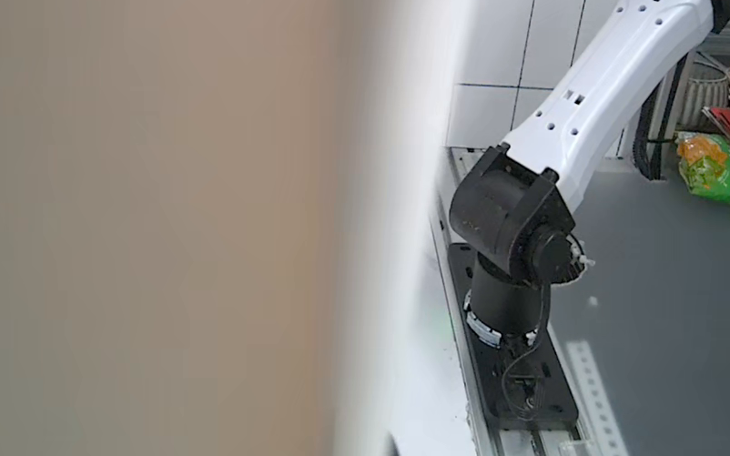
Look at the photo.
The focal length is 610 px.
> the camera and the surface at column 681, row 347 more than 300 millimetres apart?
yep
> the camera and the surface at column 557, row 110 more than 270 millimetres apart?
yep
> the camera and the surface at column 529, row 333 more than 690 millimetres apart?
nope
> the camera and the surface at column 707, row 439 more than 300 millimetres apart?
yep
> the camera and the surface at column 590, row 302 more than 1000 millimetres apart?
nope
> the camera and the surface at column 519, row 236 more than 680 millimetres apart?
nope
